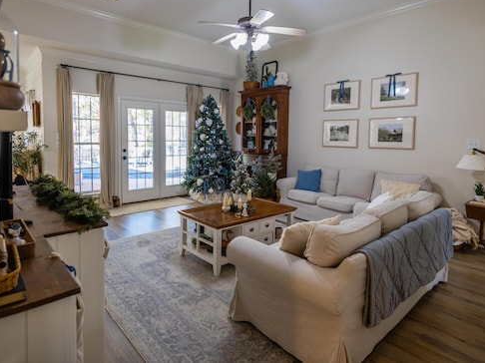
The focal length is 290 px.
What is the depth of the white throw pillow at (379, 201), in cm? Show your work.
Edges: (365, 209), (393, 195)
Physical size ~ 40.2 cm
Apparent size = sqrt((393 - 365)**2 + (209 - 195)**2) = 31 px
Distance from the camera = focal length * physical size / apparent size = 290 * 40.2 / 31 = 376.1 cm
